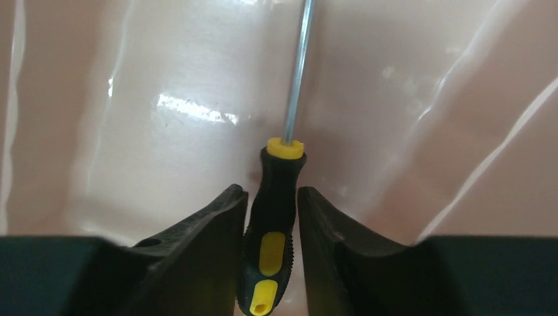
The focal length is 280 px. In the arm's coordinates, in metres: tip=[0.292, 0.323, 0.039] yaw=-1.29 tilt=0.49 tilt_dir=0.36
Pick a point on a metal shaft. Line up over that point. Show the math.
Metal shaft: at (293, 102)
Where the gripper would land: (272, 191)
Offset right in the picture ≈ 0.011 m
Offset up in the picture ≈ 0.045 m
Picture right, in the arm's axes = (cos(yaw), sin(yaw)) = (cos(-1.29), sin(-1.29)) = (0.277, -0.961)
Picture up, in the arm's axes = (-sin(yaw), cos(yaw)) = (0.961, 0.277)
Move = offset right × picture right + offset up × picture up = 0.011 × (0.277, -0.961) + 0.045 × (0.961, 0.277) = (0.046, 0.002) m
Goal = tip + move = (0.292, 0.323) + (0.046, 0.002) = (0.338, 0.325) m
Length of the move = √(0.046² + 0.002²) = 0.046 m
Already lined up (within 0.02 m)? 0.046 ≥ 0.02, so no
